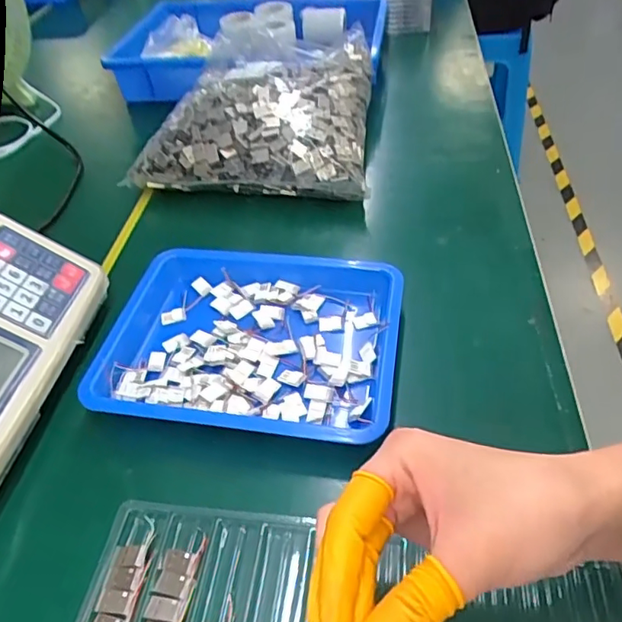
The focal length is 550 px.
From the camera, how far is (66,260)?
44.8 centimetres

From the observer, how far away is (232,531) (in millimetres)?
329

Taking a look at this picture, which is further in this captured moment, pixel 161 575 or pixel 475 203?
pixel 475 203

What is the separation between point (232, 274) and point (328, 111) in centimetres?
20.2

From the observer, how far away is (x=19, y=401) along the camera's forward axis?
0.372 meters

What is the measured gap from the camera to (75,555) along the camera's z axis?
332 millimetres

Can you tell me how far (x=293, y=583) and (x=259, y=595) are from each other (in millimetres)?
20

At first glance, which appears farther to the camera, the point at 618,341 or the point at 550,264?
the point at 550,264

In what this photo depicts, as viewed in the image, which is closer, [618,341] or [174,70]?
[174,70]

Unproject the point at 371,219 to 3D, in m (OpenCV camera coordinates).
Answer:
(0.060, -0.091, 0.551)

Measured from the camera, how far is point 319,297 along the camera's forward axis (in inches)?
18.04

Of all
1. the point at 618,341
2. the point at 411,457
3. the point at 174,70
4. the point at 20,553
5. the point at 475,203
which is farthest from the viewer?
the point at 618,341

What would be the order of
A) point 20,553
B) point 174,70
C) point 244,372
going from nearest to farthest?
point 20,553 → point 244,372 → point 174,70

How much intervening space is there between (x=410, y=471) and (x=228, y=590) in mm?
150

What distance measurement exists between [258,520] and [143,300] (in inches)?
8.70

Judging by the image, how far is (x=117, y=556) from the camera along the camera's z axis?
32.1 cm

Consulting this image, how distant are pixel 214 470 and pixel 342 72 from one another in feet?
1.509

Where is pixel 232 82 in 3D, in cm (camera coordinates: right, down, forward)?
(-8.3, -24.1, 58.4)

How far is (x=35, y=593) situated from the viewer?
1.040 ft

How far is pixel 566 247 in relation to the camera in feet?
5.342

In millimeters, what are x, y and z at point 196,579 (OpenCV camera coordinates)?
(-64, 150, 308)

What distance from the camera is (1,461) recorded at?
34.9 centimetres

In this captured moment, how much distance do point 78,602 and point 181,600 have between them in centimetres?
6.1
